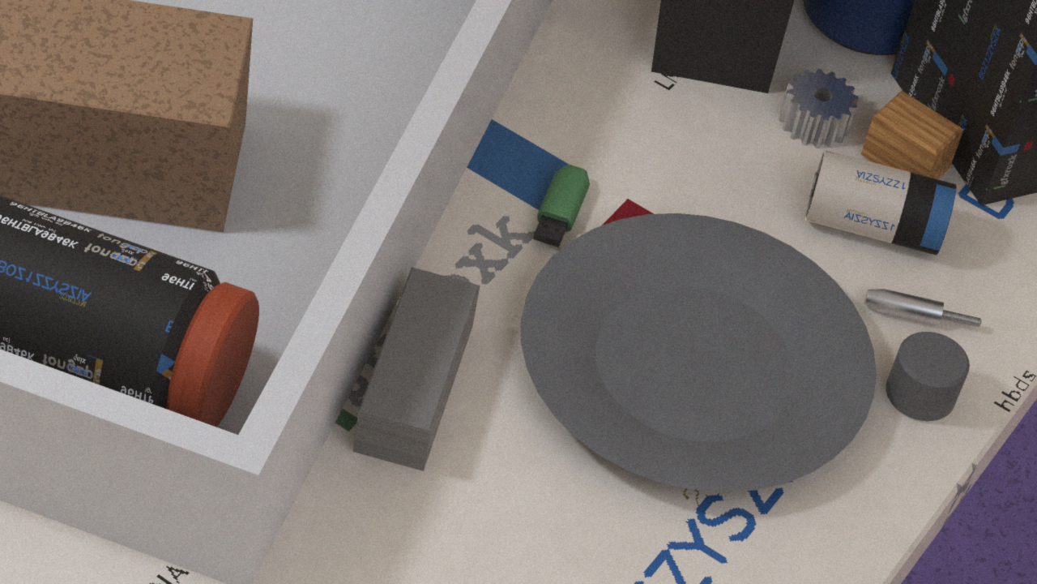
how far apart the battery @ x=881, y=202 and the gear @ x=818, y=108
6.9 cm
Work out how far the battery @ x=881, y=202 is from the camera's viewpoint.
114.4 cm
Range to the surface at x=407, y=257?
109.5 cm
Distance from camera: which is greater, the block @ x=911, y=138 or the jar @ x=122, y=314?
the block
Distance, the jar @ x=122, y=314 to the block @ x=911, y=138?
38.3 cm
